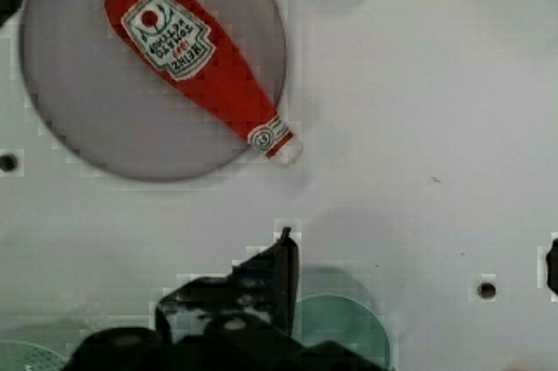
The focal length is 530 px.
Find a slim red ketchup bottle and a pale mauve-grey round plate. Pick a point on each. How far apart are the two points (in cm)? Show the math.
Slim red ketchup bottle: pixel (162, 21), depth ≈ 42.0 cm
Pale mauve-grey round plate: pixel (123, 120), depth ≈ 46.6 cm
Offset in the image plane ≈ 8.8 cm
Depth offset = 46.6 - 42.0 = 4.6 cm
Total distance = √(offset in the image plane² + depth offset²) = √(8.8² + 4.6²) = 9.9 cm
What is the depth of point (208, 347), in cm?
9.7
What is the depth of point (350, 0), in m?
0.50
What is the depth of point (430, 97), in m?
0.51
